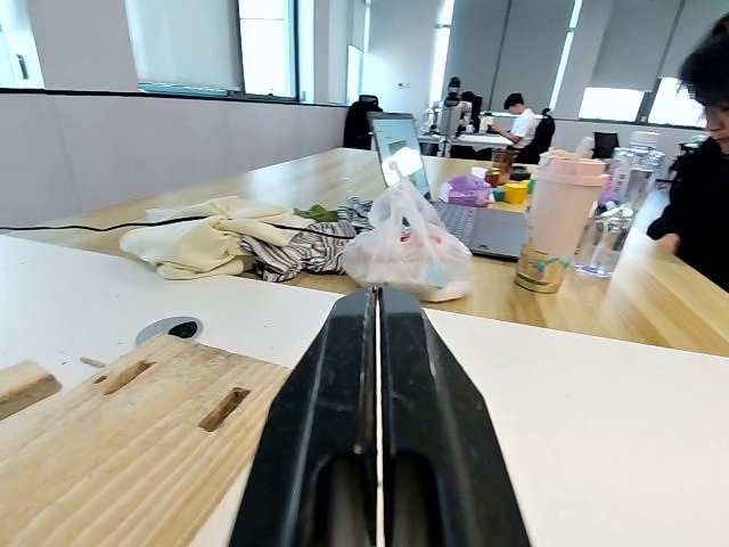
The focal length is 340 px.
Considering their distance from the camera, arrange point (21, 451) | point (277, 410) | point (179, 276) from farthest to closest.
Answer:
point (179, 276), point (21, 451), point (277, 410)

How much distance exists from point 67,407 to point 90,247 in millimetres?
414

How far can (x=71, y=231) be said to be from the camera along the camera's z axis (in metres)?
0.598

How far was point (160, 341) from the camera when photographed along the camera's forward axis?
1.065 feet

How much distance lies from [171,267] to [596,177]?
1.795 ft

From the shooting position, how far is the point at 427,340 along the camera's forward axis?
7.0 cm

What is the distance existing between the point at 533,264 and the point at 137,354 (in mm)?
482

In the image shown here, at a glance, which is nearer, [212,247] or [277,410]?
[277,410]

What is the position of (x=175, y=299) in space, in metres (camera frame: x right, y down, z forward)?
(-0.240, 0.018, 0.422)

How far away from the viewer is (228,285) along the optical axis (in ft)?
1.508

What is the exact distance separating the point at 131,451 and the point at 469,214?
2.650 ft

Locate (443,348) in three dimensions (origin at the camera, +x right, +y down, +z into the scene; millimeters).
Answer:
(14, 13, 69)

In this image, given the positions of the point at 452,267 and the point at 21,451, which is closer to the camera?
the point at 21,451

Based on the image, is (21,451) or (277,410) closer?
(277,410)

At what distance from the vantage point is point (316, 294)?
45.4 cm

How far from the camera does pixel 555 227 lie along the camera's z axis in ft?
1.501

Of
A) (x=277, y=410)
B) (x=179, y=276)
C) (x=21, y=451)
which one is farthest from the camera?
(x=179, y=276)

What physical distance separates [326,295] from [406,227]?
0.464 feet

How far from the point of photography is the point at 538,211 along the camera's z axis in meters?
0.470

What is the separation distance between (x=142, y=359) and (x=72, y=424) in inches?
2.87

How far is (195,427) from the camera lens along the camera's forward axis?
22.4 cm

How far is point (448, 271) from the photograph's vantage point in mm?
470

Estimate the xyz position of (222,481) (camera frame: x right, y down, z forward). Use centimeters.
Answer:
(-8.4, 11.0, 19.4)
